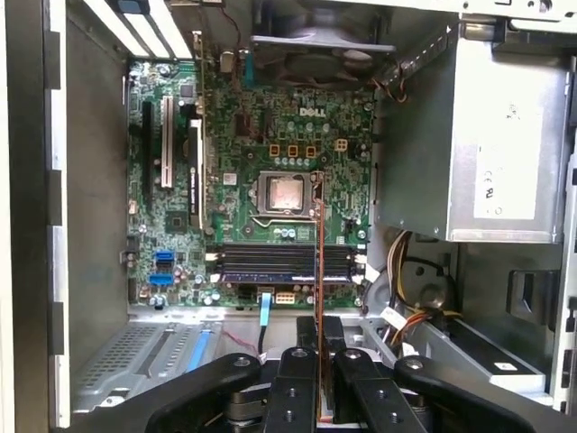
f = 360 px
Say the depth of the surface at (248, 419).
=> 102 mm
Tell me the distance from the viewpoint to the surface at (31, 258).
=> 200 mm
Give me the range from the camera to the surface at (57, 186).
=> 203 mm
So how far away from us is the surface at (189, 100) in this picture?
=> 349 mm
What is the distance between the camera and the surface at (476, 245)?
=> 357 mm
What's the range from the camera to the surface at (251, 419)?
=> 102 mm
